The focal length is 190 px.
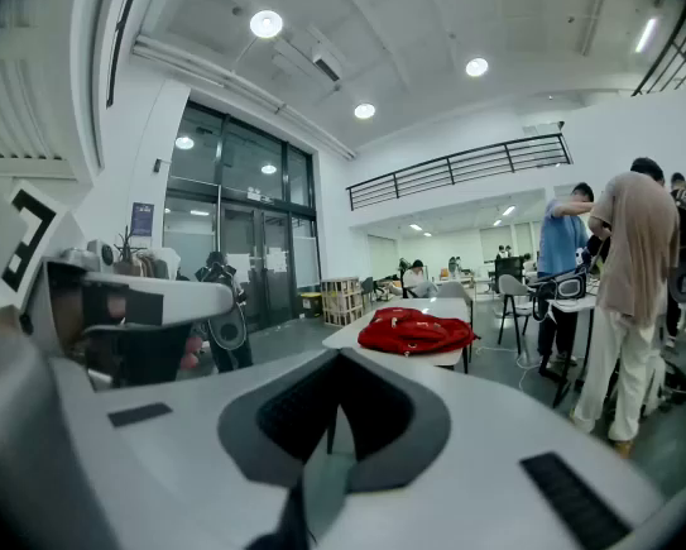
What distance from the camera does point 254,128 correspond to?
339.9cm

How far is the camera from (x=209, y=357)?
219.6 cm

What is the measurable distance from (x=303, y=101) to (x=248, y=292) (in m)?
4.588

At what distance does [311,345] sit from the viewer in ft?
8.980

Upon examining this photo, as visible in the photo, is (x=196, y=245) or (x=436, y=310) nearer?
(x=436, y=310)

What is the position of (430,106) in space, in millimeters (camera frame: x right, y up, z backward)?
(2349, 4370, -3688)

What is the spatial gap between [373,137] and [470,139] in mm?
2826

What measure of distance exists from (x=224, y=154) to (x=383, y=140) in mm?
4463

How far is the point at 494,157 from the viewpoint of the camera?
3332 mm

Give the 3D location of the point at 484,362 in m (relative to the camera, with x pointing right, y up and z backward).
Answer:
(1.439, -0.920, -1.640)

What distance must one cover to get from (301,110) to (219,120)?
2.059 metres

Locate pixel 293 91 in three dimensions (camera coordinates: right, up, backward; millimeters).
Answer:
(-1119, 4132, -3143)

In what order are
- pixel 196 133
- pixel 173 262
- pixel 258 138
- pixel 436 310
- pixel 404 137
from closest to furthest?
pixel 436 310, pixel 173 262, pixel 196 133, pixel 258 138, pixel 404 137

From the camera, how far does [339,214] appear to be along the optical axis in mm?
5282

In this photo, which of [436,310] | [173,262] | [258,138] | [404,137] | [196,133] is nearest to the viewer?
[436,310]

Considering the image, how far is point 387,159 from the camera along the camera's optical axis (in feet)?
16.227

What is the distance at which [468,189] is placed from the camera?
148.47 inches

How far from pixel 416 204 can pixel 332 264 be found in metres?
2.691

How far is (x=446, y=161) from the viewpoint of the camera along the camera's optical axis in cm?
404.3

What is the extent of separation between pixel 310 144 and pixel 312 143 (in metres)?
0.116

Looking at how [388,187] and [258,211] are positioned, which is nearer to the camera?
[258,211]

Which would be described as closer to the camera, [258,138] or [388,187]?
[258,138]

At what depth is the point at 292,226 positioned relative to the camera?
169.17 inches
